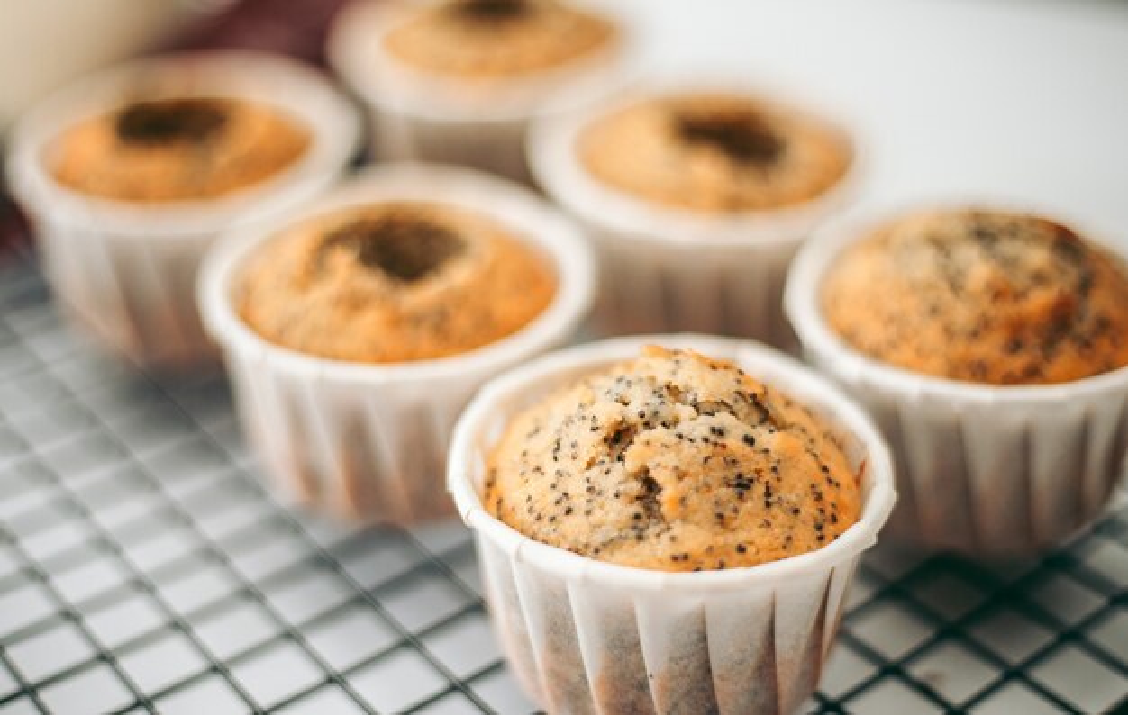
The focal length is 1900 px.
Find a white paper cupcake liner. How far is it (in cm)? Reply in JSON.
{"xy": [381, 402], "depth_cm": 32.6}
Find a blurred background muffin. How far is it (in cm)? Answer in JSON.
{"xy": [696, 199], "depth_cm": 37.6}
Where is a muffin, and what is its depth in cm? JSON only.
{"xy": [384, 326], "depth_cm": 33.0}
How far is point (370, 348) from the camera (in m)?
0.330
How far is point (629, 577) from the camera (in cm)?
26.7
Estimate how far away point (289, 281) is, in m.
0.344
